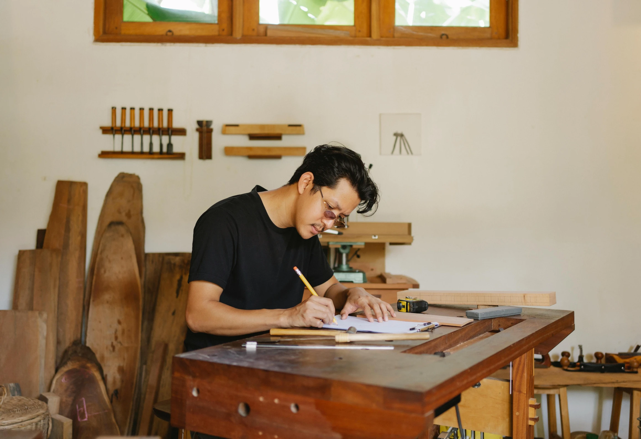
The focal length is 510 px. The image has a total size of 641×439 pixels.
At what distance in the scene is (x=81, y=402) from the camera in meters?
3.05

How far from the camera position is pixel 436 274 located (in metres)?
3.47

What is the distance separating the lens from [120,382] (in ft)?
10.3

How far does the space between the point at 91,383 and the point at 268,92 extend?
218cm

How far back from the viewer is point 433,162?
3.50 metres

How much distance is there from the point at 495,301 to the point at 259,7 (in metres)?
2.63

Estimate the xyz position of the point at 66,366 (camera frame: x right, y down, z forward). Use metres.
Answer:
(-1.55, 0.90, 3.10)

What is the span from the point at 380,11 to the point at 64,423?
125 inches

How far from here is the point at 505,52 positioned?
11.5 ft

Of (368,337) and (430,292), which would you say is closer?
(368,337)

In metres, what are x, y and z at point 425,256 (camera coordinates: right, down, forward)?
(0.72, 0.25, 3.48)

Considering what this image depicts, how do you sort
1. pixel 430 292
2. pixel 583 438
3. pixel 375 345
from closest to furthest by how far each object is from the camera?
1. pixel 375 345
2. pixel 430 292
3. pixel 583 438

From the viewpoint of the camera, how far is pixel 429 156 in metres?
3.50

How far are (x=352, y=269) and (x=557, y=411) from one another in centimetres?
172

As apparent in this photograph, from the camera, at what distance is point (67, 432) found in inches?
101

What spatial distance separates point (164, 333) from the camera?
323cm

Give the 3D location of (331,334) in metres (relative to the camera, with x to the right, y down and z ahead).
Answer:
(0.03, 0.31, 1.38)

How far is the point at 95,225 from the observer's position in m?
3.41

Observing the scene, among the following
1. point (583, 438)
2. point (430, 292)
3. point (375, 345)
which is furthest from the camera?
point (583, 438)

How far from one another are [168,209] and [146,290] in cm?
56

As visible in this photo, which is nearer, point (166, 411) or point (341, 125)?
point (166, 411)

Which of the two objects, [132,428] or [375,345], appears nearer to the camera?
[375,345]

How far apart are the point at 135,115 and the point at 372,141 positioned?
163 centimetres
